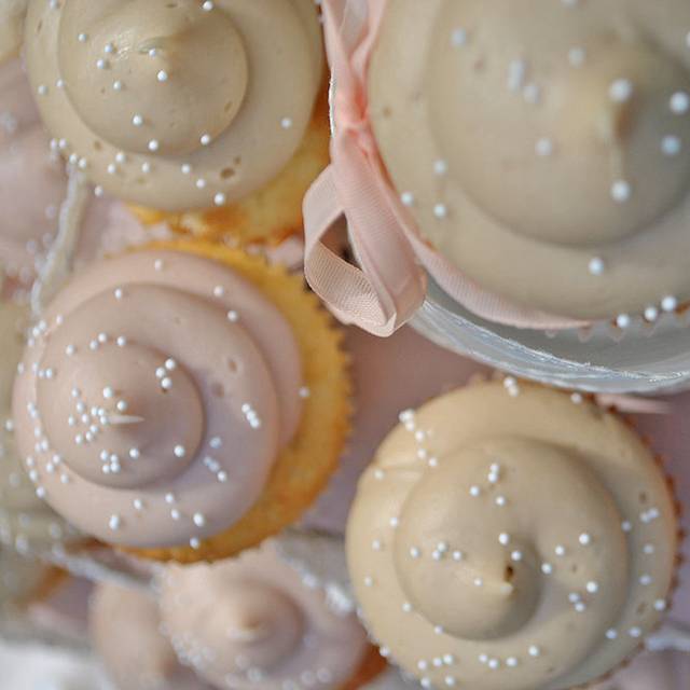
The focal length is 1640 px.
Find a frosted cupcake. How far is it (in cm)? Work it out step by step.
Position in the image: (182, 401)
Edges: (14, 424), (347, 378)
Span in the image = sqrt((347 - 14)^2 + (424 - 378)^2) = 336 px
Physical span ≈ 7.0 cm
Distance from the camera = focal length * physical span / span in the image = 1640 * 7.0 / 336 = 34.2 cm
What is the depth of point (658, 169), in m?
0.240
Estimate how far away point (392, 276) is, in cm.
27.1
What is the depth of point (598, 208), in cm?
24.1
